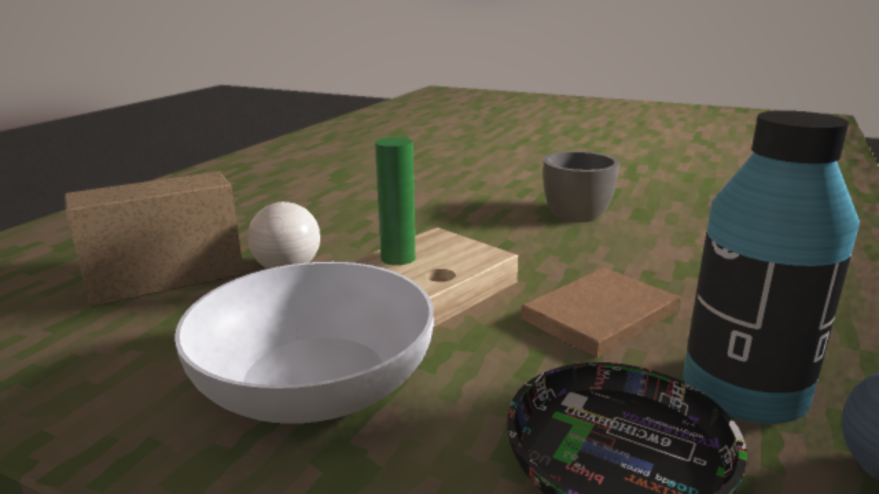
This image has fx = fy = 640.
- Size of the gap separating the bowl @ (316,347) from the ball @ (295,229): 4.7 centimeters
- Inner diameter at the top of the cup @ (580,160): 4.7 centimeters
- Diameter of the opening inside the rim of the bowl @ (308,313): 10.5 centimeters
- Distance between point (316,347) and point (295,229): 8.9 centimeters
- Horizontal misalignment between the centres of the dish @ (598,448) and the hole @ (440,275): 13.9 centimeters
